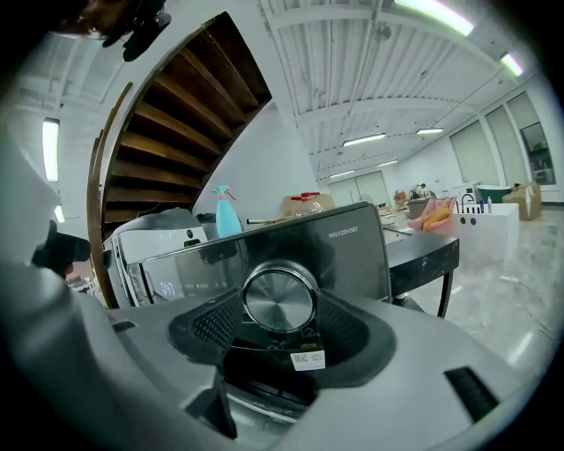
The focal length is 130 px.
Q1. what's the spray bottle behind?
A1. It's behind the dark control panel with the knob on it.

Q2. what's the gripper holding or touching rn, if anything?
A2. the round silver knob, it looks like

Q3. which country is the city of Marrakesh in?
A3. Marrakesh is in Morocco.

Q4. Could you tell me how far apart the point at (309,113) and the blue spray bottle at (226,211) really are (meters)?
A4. 2.69 meters

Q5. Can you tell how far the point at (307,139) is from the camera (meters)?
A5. 3.06 meters

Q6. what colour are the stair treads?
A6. The stair treads are brown.

